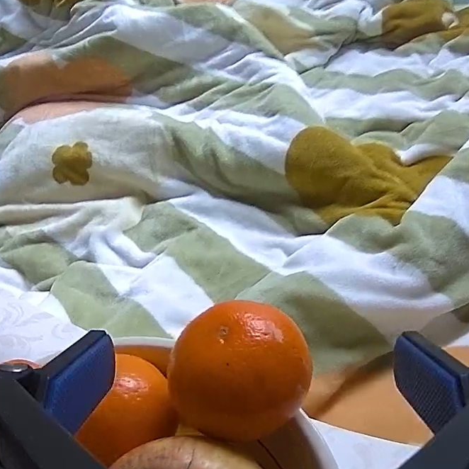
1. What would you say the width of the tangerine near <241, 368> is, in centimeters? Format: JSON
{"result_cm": 5.4}
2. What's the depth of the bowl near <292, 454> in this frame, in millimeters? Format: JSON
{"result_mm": 203}
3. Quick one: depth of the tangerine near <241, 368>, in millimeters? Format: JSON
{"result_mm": 184}
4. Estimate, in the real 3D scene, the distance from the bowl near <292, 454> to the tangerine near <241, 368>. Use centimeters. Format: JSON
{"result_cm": 5.3}
